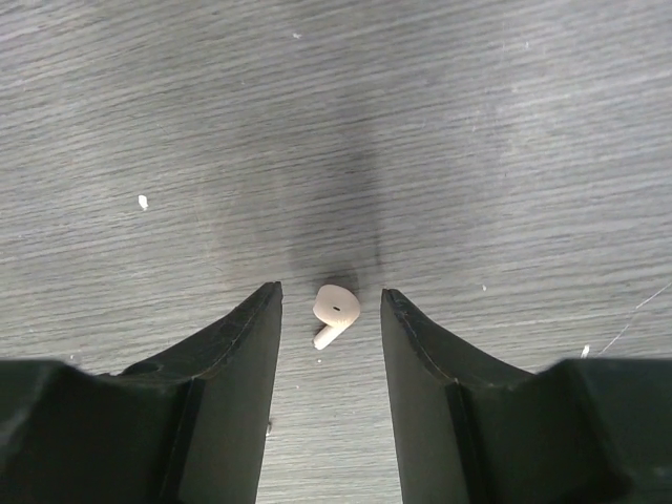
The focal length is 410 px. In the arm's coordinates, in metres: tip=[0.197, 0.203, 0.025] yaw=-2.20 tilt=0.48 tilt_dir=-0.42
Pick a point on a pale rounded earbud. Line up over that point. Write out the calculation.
Pale rounded earbud: at (337, 309)
Spot straight below the gripper: (332, 292)
Error right in the image: about 0.003 m
Error up in the image: about -0.006 m
Image right, in the arm's axes = (cos(yaw), sin(yaw)) = (cos(-2.20), sin(-2.20)) = (-0.589, -0.808)
Image up, in the arm's axes = (-sin(yaw), cos(yaw)) = (0.808, -0.589)
Move = error right * image right + error up * image up = 0.003 * (-0.589, -0.808) + (-0.006) * (0.808, -0.589) = (-0.007, 0.001) m
Target = tip + move = (0.197, 0.203) + (-0.007, 0.001) = (0.190, 0.204) m
Distance to move = sqrt((-0.007)^2 + 0.001^2) = 0.007 m
Lined up to begin with (within 0.02 m)? 0.007 < 0.02, so yes
